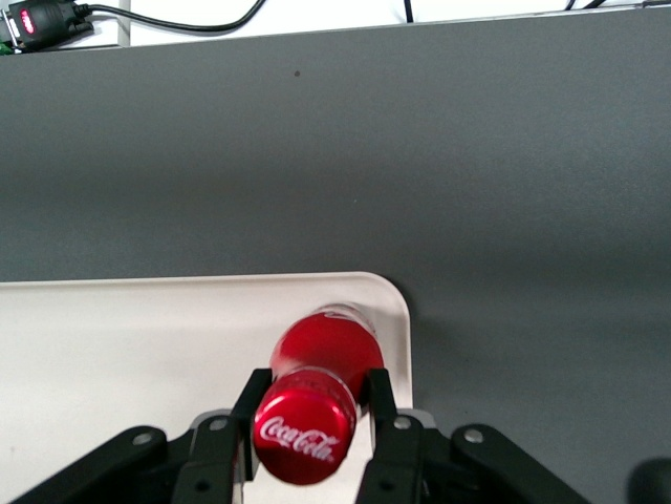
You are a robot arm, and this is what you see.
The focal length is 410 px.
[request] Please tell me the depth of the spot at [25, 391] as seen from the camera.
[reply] About 315 millimeters
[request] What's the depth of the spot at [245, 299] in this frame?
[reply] About 303 millimeters
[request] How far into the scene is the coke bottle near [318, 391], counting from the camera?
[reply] About 109 millimeters
